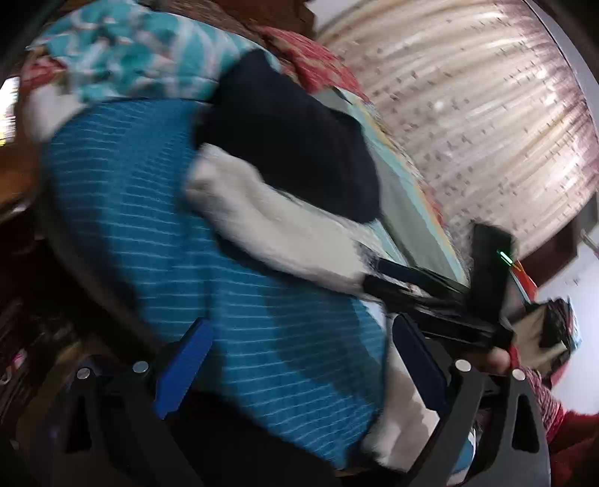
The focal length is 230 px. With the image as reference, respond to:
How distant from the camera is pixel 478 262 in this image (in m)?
0.127

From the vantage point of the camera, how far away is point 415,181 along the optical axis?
2.488 feet

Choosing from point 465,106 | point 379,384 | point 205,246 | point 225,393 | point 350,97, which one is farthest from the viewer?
point 465,106

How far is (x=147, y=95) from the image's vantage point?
18.0 centimetres

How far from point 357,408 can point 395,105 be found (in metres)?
1.443

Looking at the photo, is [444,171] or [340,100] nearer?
[340,100]

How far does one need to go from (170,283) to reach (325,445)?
0.187 metres

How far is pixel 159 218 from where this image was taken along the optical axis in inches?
6.08

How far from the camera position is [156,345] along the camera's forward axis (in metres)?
0.113

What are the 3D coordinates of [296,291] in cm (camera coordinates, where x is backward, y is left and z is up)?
(-22.6, 0.3, -3.7)

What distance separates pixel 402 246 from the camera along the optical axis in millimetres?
695

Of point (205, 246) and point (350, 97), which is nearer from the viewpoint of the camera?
point (205, 246)

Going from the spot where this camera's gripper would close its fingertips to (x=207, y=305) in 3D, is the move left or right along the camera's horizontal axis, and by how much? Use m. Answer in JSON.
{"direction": "left", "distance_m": 0.066}

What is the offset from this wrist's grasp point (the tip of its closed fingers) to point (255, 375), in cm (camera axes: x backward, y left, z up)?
(-1.9, 3.2, -5.3)

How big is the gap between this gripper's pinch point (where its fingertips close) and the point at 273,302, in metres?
0.072

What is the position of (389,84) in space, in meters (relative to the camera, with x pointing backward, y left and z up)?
(-1.006, -0.530, 0.997)

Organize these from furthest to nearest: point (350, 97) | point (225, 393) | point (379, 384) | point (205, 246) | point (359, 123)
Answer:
1. point (350, 97)
2. point (359, 123)
3. point (379, 384)
4. point (205, 246)
5. point (225, 393)

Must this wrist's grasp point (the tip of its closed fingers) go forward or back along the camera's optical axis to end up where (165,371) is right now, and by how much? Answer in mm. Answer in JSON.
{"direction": "back", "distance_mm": 68}

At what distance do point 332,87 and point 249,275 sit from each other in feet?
2.343

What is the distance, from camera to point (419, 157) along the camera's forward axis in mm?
1201

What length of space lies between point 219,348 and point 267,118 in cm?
25.3

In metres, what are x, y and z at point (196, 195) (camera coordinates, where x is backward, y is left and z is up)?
(-0.175, 0.086, 0.049)

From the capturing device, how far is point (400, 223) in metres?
0.690

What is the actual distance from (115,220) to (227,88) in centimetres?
21.1

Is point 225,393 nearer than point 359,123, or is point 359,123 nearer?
point 225,393

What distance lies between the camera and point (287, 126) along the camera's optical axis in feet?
0.881

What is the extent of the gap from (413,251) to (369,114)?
51.7 centimetres
